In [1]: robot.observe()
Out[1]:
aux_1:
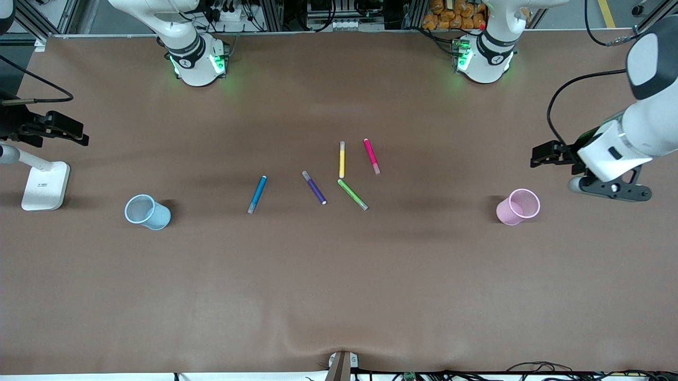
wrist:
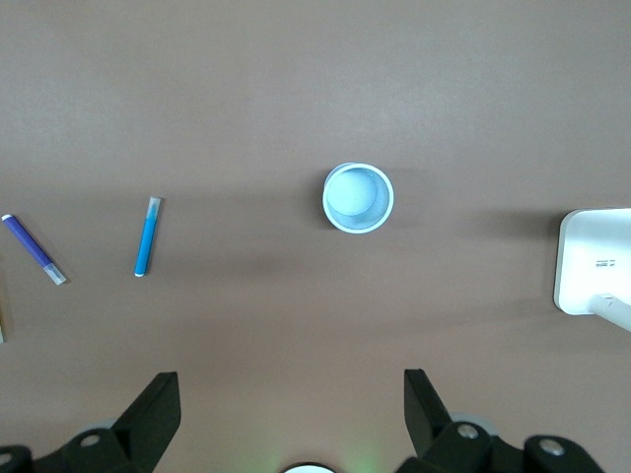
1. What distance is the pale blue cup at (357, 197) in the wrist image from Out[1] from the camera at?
57.1 cm
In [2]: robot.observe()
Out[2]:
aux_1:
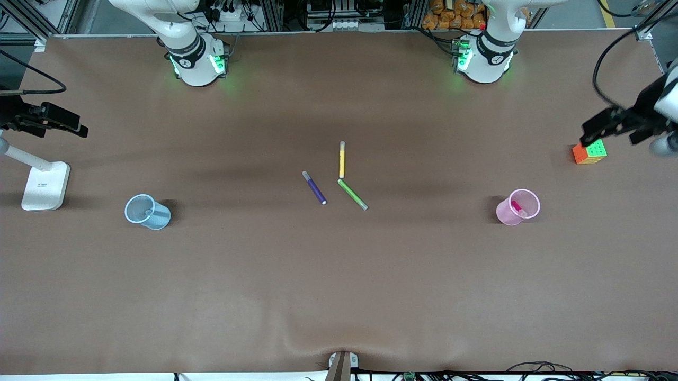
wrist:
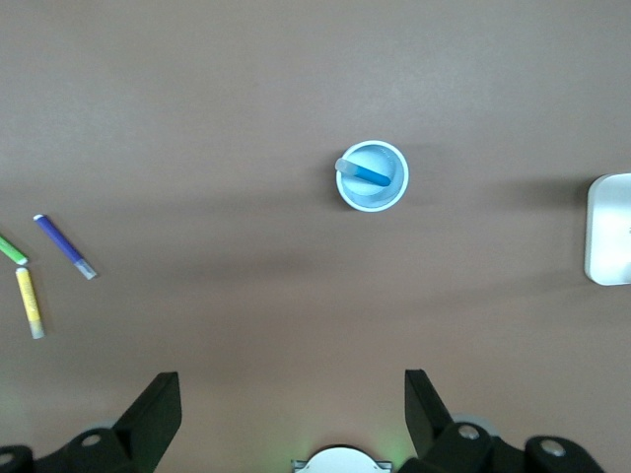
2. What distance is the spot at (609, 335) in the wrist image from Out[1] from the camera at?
61.9 cm
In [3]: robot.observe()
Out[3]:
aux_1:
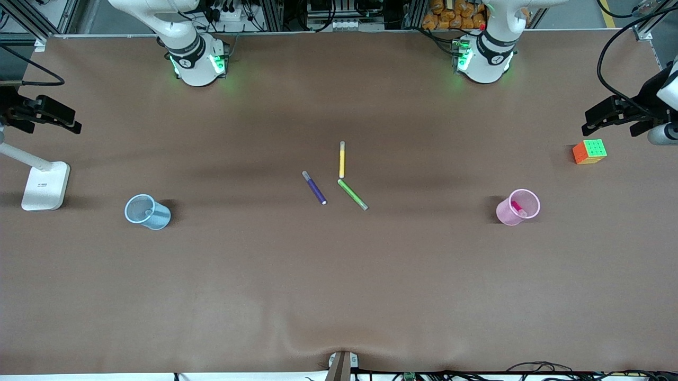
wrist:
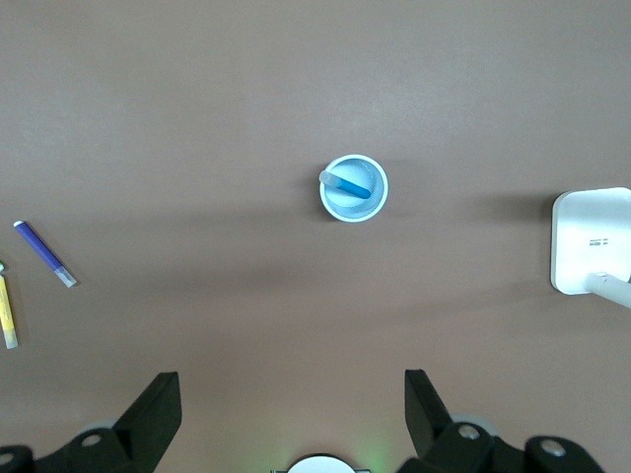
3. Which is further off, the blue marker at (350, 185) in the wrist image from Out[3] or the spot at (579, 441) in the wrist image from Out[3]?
the spot at (579, 441) in the wrist image from Out[3]
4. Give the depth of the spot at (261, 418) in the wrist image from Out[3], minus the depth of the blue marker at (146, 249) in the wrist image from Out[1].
9.9 cm
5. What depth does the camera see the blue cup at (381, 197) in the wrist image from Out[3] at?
51.2 cm
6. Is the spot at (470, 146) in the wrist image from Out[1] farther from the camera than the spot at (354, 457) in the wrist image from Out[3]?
no
